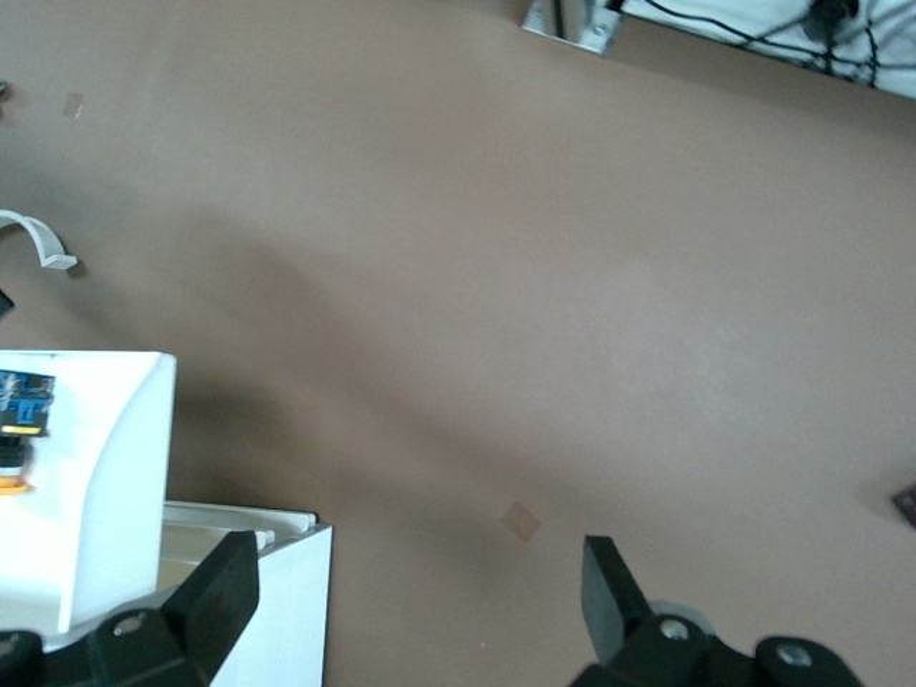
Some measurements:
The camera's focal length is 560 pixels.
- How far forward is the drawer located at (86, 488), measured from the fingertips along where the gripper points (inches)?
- about 5.4 inches
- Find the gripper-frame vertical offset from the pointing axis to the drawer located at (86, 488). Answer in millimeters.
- down 35 millimeters
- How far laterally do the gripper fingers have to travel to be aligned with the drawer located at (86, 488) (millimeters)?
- left 195 millimeters
